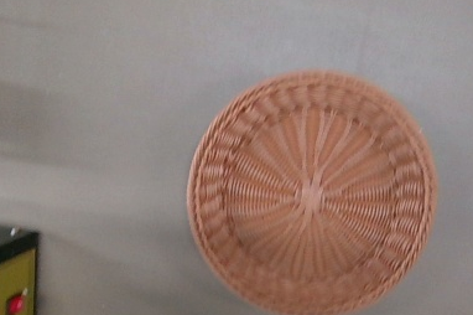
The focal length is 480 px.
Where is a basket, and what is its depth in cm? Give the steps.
Pixel: (311, 199)
Edges: (225, 282), (401, 106)
Size in pixels = √((401 - 225)² + (282 - 106)²) = 249 px
True size ≈ 29.2 cm
Depth = focal length · true size / size in pixels = 480 · 29.2 / 249 = 56.3 cm
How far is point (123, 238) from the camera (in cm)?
64.5
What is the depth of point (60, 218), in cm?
64.3
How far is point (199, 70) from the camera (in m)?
0.594
